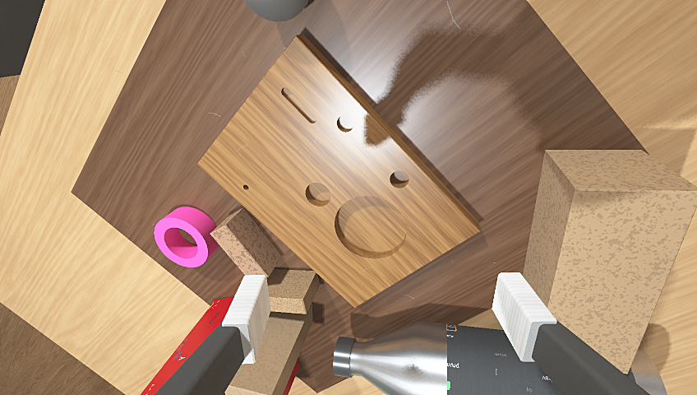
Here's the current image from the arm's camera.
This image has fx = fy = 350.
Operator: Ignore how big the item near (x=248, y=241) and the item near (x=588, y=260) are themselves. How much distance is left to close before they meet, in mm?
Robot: 191 millimetres.
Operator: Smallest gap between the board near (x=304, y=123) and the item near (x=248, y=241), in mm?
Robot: 12 millimetres.
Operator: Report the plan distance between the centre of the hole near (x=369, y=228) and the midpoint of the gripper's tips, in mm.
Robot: 49 millimetres.
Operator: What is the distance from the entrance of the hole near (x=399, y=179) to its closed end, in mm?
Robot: 9 millimetres.
